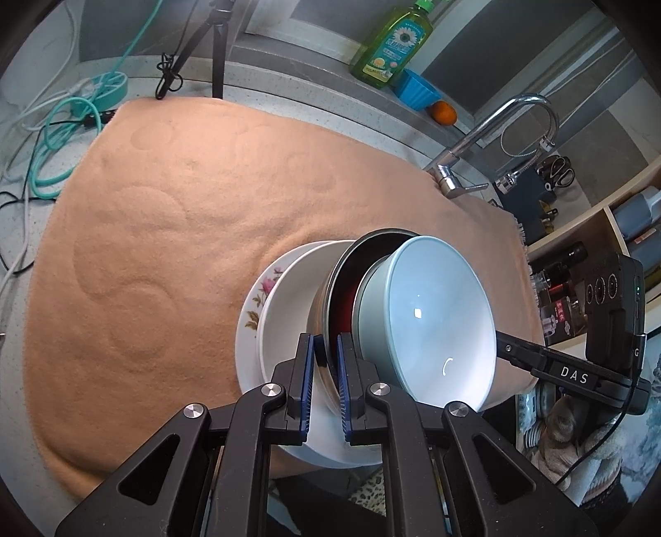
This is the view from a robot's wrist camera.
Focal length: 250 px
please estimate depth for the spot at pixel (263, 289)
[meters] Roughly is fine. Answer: 0.19
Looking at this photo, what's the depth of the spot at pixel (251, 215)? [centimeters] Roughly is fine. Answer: 24
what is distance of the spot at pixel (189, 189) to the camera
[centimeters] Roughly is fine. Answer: 22
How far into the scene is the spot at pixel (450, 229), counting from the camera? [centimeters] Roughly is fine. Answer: 40
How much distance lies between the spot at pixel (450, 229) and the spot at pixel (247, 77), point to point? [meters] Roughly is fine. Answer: 0.47
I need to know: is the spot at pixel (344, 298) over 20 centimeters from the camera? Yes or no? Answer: No
